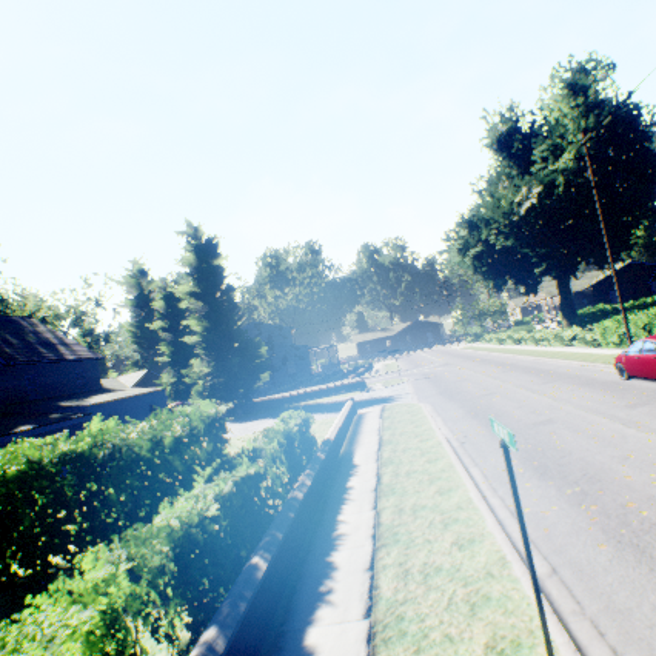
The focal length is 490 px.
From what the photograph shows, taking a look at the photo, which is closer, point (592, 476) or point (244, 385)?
point (592, 476)

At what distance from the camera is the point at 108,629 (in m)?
4.30

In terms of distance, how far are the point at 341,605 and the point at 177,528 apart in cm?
251

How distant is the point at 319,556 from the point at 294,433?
4.79 m

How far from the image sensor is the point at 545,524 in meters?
7.91

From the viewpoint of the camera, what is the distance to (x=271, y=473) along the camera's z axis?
10601 mm

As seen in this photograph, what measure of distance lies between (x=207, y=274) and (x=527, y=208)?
27.4 metres

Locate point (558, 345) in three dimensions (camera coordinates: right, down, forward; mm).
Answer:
(18421, 1526, 39257)

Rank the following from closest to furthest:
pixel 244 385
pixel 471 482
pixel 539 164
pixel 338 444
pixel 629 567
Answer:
pixel 629 567 < pixel 471 482 < pixel 338 444 < pixel 244 385 < pixel 539 164

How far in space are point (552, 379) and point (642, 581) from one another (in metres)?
18.7

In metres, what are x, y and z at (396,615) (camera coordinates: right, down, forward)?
(0.85, 3.59, 6.00)

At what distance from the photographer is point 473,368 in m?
36.8

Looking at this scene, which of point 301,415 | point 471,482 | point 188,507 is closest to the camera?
point 188,507

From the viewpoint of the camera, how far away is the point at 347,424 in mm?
20477

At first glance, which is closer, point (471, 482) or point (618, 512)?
point (618, 512)

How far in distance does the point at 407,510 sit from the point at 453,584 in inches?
124

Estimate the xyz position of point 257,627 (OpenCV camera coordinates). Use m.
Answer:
(-0.86, 3.70, 5.95)

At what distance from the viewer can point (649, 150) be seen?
46078mm

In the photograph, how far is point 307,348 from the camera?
6277 centimetres

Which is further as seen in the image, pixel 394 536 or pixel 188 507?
pixel 394 536

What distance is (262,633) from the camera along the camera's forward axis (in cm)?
606

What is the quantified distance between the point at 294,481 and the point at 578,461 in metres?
6.37

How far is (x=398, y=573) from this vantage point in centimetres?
707
